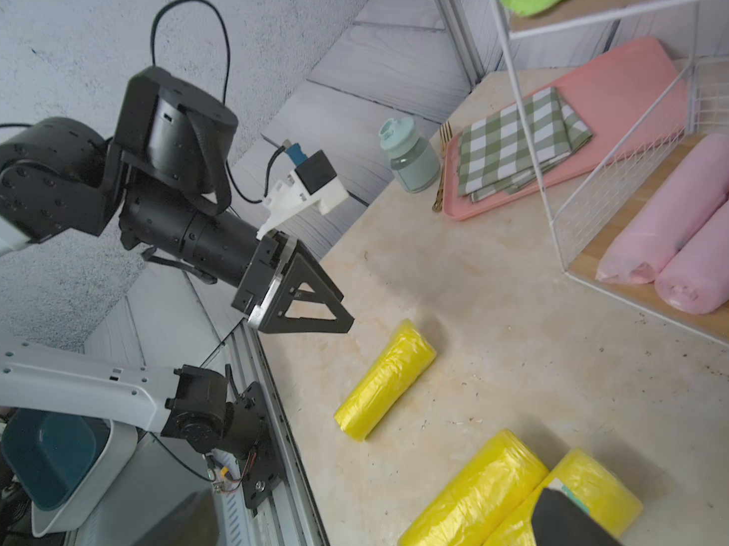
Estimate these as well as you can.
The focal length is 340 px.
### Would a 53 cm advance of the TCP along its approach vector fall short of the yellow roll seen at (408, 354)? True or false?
False.

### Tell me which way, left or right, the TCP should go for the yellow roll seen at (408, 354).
Right.

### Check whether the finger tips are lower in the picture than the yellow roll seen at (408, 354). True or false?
True.

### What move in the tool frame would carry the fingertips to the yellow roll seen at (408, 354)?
3.3 cm right, 12.9 cm down, 26.0 cm forward.

